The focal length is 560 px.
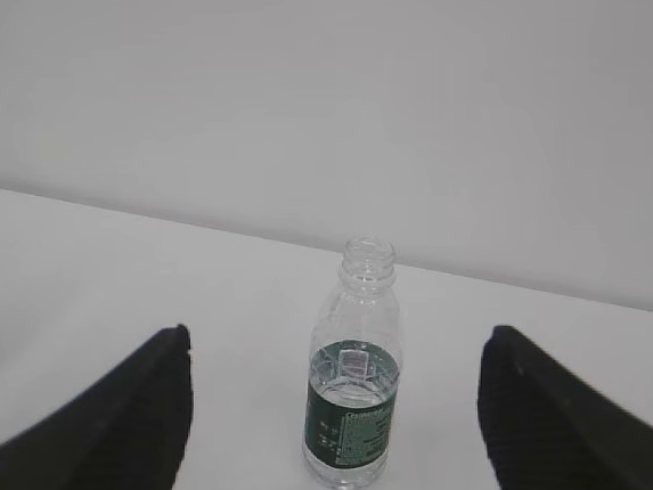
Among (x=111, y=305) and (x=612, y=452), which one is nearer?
(x=612, y=452)

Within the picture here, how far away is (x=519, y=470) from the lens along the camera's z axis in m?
0.098

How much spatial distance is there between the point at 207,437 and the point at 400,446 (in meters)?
0.139

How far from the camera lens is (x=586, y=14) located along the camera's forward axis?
471 mm

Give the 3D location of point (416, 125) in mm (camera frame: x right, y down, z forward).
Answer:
(91, -121, 561)

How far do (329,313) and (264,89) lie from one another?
1.073ft

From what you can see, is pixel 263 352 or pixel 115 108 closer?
pixel 263 352

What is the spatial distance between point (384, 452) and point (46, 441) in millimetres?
332

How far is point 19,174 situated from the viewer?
723mm

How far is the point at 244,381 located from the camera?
458mm

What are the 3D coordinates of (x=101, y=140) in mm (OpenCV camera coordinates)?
(-265, -123, 666)

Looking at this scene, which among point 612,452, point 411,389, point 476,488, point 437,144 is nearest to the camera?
point 612,452

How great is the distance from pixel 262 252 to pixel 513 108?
0.302 meters

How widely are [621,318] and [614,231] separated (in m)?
0.088

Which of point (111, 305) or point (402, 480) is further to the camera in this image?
point (111, 305)

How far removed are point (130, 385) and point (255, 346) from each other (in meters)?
0.411

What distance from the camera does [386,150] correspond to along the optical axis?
0.583 meters

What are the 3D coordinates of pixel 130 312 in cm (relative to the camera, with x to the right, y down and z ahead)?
(-18.0, 6.2, 52.3)

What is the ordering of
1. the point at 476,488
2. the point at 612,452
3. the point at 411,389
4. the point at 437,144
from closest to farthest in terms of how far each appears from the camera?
the point at 612,452
the point at 476,488
the point at 411,389
the point at 437,144

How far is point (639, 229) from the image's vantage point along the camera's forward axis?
1.827ft

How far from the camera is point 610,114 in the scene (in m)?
0.509

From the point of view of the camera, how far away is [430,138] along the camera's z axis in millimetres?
564

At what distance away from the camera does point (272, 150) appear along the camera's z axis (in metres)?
0.616
